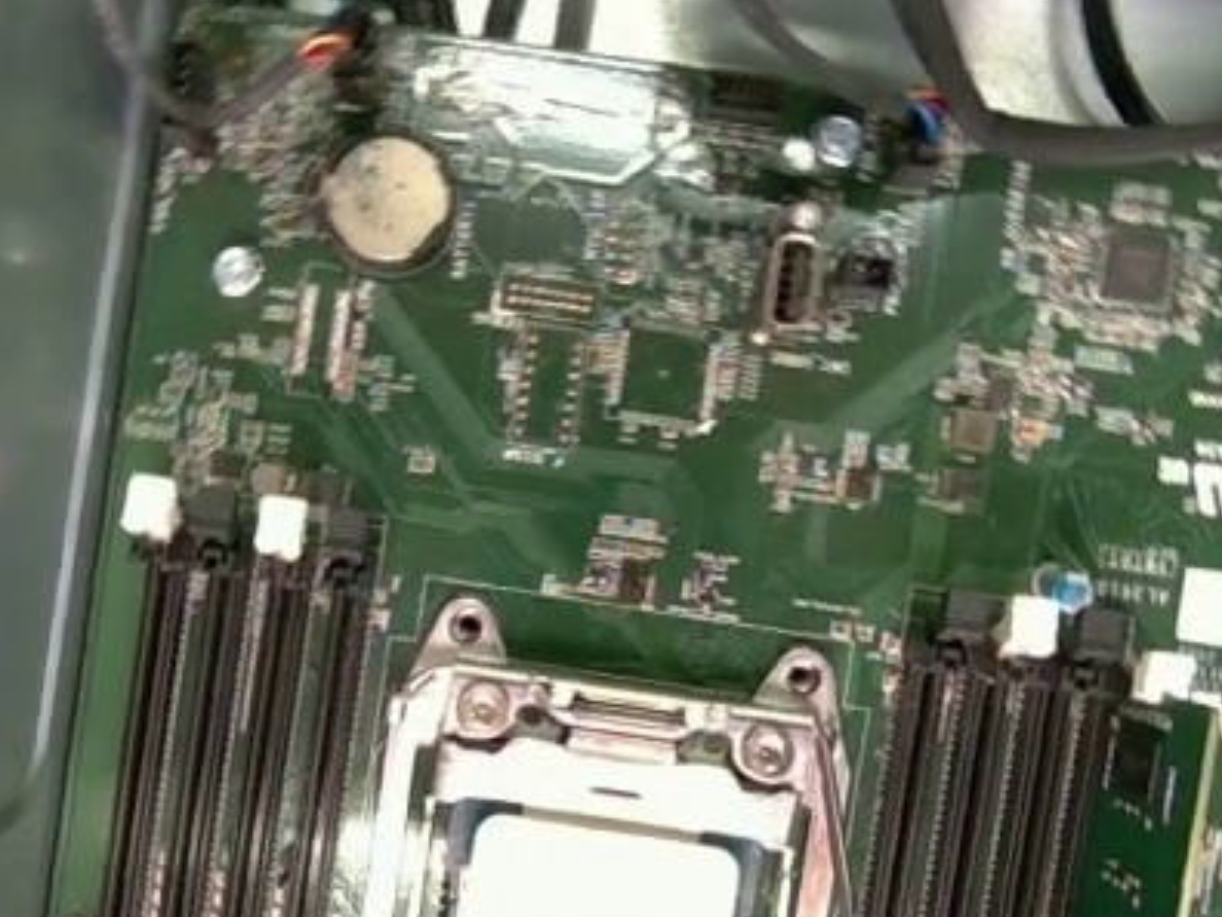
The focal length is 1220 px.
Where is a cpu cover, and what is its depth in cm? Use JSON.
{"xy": [609, 745], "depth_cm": 19.5}
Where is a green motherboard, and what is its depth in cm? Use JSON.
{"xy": [624, 368], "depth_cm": 20.1}
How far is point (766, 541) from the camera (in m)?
0.20
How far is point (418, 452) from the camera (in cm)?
20.2
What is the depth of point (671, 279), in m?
0.20
